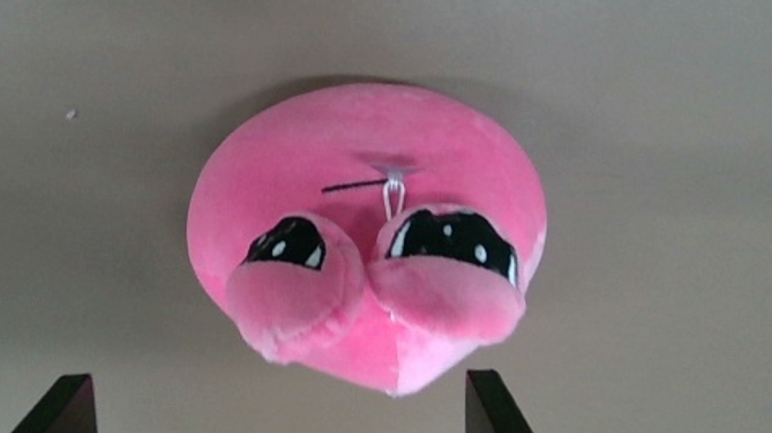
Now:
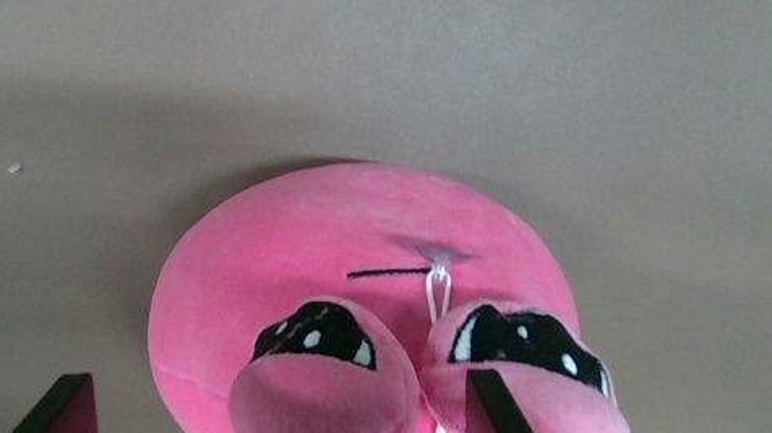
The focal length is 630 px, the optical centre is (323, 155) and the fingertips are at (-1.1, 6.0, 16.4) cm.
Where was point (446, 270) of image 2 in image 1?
[400, 180]
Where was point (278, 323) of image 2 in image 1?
[260, 236]
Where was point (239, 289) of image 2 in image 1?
[241, 207]
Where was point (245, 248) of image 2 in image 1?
[246, 174]
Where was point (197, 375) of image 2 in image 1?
[220, 272]
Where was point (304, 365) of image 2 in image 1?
[268, 270]
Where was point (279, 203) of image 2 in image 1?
[272, 133]
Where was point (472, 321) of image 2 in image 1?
[407, 225]
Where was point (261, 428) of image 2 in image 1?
[240, 315]
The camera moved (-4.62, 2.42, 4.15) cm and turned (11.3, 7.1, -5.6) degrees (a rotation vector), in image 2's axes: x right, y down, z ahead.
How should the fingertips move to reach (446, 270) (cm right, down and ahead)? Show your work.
Same point in image 1: (400, 180)
Lens distortion: small
With the camera's turn undone = (400, 180) rotated by (-11.3, -7.1, 5.6) degrees = (313, 310)
Disparity in x = 313 − 446 = -133 px
Pixels from centre = 313 − 323 = -10 px
Depth = (focal length × move right − pixels from centre × move ahead) ÷ disparity = (630 × (-4.62) − (-10) × 4.15) ÷ (-133) = (-2910.6 − (-41.5)) ÷ (-133) = -2869.1 ÷ (-133) = 21.6 cm
Right of the camera = (x − centre x) × depth ÷ focal length = (446 − 323) × 21.6 ÷ 630 = 4.2 cm
Down from the camera = (y − centre y) × depth ÷ focal length = (270 − 155) × 21.6 ÷ 630 = 3.9 cm
Offset = (right, down, depth) − fingertips = (4.2, 3.9, 21.6) − (-1.1, 6.0, 16.4) = (5.3, -2.1, 5.2) cm
If I closed now, would that point be between the fingertips? no
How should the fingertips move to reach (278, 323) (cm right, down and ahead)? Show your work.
Same point in image 1: (260, 236)
Lens distortion: small
With the camera's turn undone = (260, 236) rotated by (-11.3, -7.1, 5.6) degrees = (160, 359)
Disparity in x = 160 − 278 = -118 px
Pixels from centre = 160 − 323 = -163 px
Depth = (focal length × move right − pixels from centre × move ahead) ÷ disparity = (630 × (-4.62) − (-163) × 4.15) ÷ (-118) = (-2910.6 − (-676.45)) ÷ (-118) = -2234.15 ÷ (-118) = 18.9 cm
Right of the camera = (x − centre x) × depth ÷ focal length = (278 − 323) × 18.9 ÷ 630 = -1.3 cm
Down from the camera = (y − centre y) × depth ÷ focal length = (323 − 155) × 18.9 ÷ 630 = 5.0 cm
Offset = (right, down, depth) − fingertips = (-1.3, 5.0, 18.9) − (-1.1, 6.0, 16.4) = (-0.2, -1.0, 2.5) cm
If I closed now, would that point be between the fingertips? no
